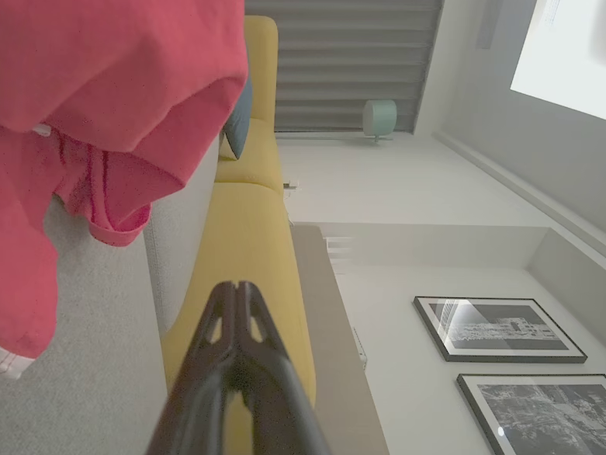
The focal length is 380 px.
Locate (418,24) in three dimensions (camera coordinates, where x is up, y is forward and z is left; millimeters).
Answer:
(1741, 3596, -970)

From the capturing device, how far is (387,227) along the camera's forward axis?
2.21 metres

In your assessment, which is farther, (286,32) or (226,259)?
(286,32)

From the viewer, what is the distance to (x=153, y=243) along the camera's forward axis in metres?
0.63

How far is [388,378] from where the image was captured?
1561mm

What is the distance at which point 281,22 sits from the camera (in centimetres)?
340.0

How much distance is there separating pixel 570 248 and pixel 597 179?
463mm

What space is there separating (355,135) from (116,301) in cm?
368.7

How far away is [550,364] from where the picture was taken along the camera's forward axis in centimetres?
173.2

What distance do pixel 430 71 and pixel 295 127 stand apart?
127.8 cm

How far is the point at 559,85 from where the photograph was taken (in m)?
2.68

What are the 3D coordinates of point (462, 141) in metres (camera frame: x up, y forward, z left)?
(0.747, 3.695, -1.376)

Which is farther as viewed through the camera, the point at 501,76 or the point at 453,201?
the point at 501,76

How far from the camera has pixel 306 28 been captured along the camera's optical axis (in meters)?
3.46

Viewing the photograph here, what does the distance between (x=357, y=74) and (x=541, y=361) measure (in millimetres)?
2828

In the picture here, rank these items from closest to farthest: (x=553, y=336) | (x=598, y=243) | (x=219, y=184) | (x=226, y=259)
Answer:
(x=226, y=259) → (x=219, y=184) → (x=553, y=336) → (x=598, y=243)

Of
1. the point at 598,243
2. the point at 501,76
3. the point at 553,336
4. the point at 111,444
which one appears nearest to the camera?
the point at 111,444

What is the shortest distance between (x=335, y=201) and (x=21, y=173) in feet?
7.46

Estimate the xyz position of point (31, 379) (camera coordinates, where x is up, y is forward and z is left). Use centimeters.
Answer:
(-8.4, 18.0, 15.0)

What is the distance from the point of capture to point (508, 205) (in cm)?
257.2

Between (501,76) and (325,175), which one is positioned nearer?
(325,175)

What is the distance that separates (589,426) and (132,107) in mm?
1856

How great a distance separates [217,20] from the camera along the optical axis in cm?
13.1
